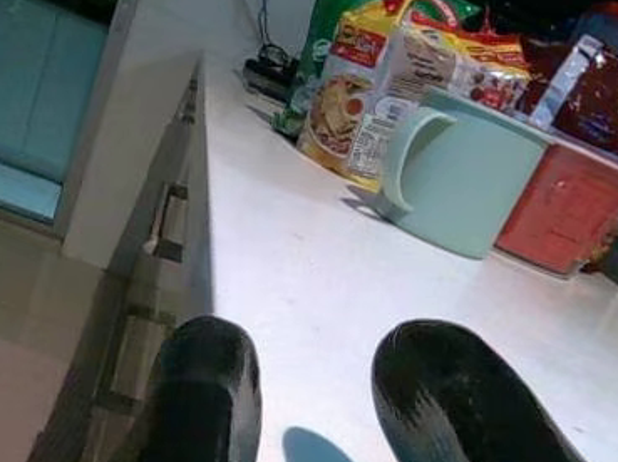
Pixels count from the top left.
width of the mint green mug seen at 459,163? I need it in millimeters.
About 84 millimeters, judging by the image.
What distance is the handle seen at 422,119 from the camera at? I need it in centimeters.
37 centimeters.
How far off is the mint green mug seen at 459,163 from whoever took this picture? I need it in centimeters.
39 centimeters from the camera.
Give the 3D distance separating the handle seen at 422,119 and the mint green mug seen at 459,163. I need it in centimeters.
Approximately 3 centimeters.
